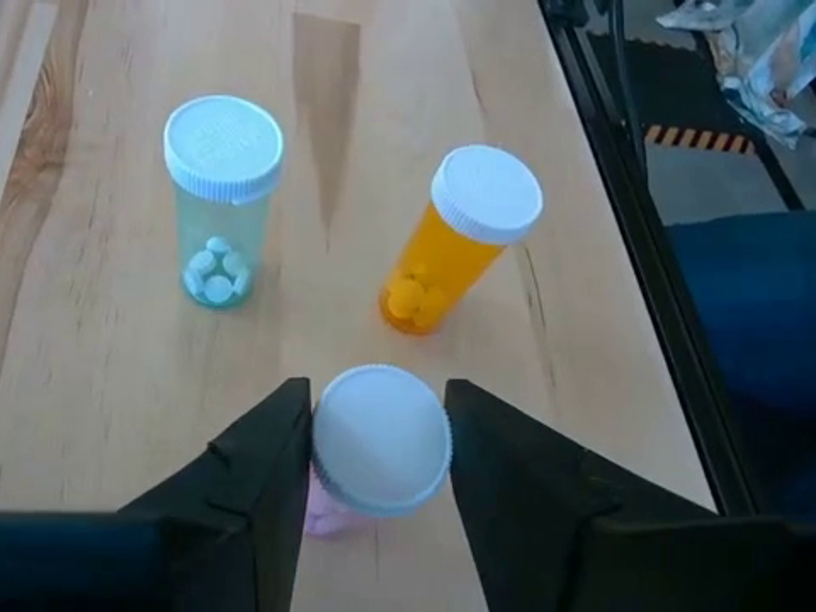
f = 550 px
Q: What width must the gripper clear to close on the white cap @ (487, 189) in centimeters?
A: 2.7
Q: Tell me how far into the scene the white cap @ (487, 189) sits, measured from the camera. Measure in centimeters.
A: 13.6
